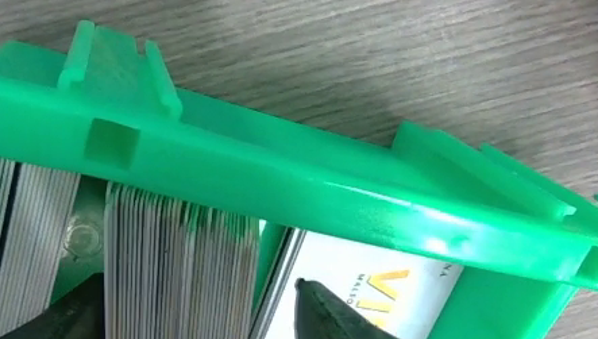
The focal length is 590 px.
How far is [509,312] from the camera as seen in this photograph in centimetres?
16.6

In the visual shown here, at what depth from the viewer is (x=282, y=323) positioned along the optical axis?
0.173 metres

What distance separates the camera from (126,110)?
8.3cm

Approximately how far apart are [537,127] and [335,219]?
0.121 metres

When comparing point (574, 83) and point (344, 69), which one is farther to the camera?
point (574, 83)

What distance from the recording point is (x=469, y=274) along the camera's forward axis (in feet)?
0.583

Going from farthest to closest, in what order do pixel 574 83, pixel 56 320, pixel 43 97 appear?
pixel 574 83 → pixel 56 320 → pixel 43 97

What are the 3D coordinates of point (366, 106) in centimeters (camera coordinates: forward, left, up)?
(17.6, -1.9, 1.8)

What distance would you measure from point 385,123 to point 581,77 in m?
0.063

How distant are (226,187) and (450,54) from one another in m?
0.110

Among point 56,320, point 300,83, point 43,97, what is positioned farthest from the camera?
point 300,83

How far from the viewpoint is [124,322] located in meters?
0.118

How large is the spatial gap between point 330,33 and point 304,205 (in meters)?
0.083

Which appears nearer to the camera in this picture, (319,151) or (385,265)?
(319,151)

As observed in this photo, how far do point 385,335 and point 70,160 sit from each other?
60 millimetres

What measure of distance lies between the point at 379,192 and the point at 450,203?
14 mm

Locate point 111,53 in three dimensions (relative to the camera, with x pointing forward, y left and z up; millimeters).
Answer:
(119, 39, 24)

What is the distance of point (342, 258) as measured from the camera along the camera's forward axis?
17.0cm

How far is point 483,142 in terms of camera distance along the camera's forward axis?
0.192 metres

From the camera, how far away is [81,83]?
87mm

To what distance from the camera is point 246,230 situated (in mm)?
120

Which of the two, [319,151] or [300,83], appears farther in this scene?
[300,83]

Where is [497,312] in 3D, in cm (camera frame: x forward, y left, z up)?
(16.9, -5.5, -4.0)
